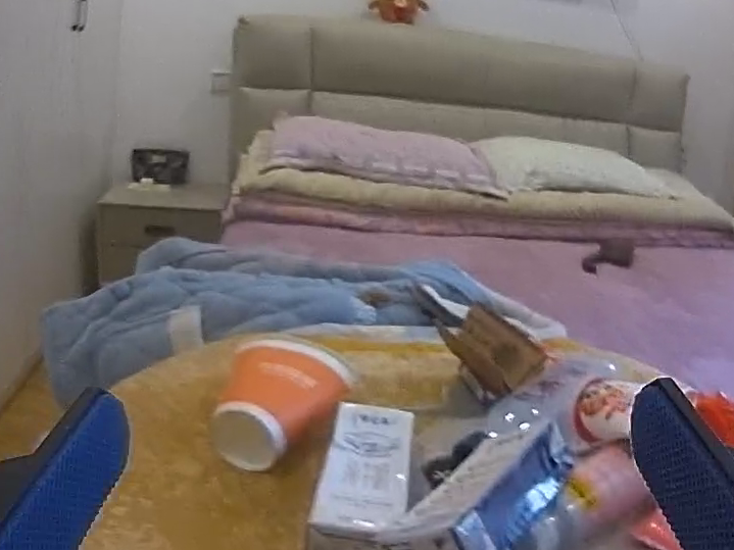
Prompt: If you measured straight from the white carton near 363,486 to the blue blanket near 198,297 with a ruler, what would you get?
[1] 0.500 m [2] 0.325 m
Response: 1

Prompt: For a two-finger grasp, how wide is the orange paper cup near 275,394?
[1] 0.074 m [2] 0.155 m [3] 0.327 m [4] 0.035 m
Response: 1

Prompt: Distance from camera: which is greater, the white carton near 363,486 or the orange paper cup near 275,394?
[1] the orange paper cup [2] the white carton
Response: 1

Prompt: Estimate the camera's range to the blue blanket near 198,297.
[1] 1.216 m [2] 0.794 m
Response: 2

